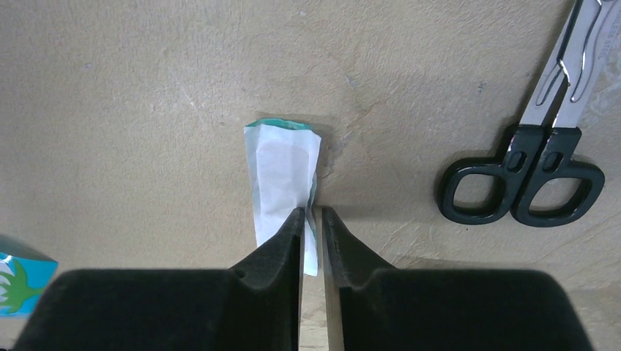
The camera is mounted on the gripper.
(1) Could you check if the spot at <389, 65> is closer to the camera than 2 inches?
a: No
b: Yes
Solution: a: No
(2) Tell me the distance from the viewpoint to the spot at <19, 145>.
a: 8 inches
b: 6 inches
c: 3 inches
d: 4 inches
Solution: b: 6 inches
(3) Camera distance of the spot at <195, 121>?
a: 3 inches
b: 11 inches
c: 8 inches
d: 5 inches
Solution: d: 5 inches
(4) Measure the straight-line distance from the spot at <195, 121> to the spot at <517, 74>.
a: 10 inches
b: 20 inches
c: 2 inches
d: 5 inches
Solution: d: 5 inches
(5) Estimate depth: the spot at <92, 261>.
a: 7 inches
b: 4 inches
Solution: a: 7 inches
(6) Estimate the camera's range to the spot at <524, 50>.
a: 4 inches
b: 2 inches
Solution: a: 4 inches
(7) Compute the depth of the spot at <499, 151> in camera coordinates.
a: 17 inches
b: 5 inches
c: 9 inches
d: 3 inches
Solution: b: 5 inches
